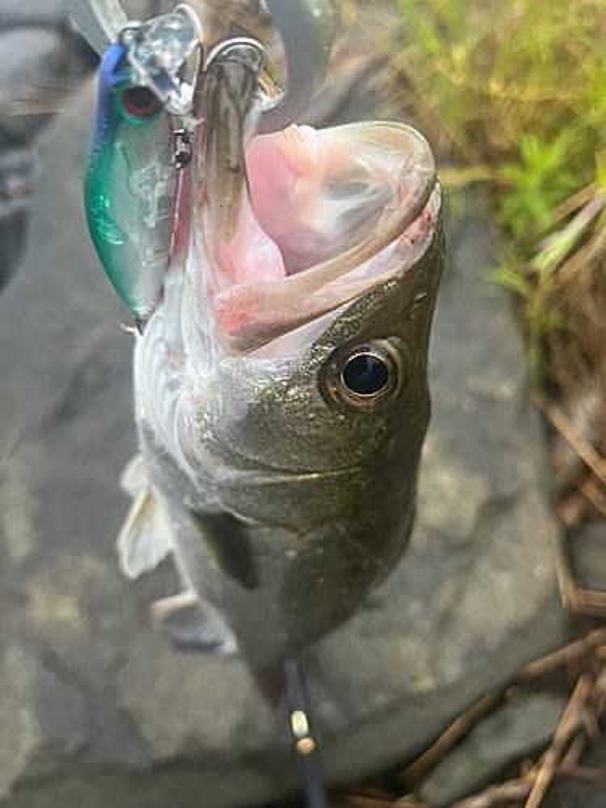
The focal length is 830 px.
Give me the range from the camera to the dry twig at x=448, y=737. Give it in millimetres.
427 millimetres.

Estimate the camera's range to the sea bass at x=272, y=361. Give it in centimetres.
21.3 centimetres.

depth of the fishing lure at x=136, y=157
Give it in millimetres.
182 millimetres.

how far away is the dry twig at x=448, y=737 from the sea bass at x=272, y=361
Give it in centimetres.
29.4 centimetres.

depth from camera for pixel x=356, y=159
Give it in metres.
0.209 metres.

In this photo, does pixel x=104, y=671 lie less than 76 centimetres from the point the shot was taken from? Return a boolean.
True

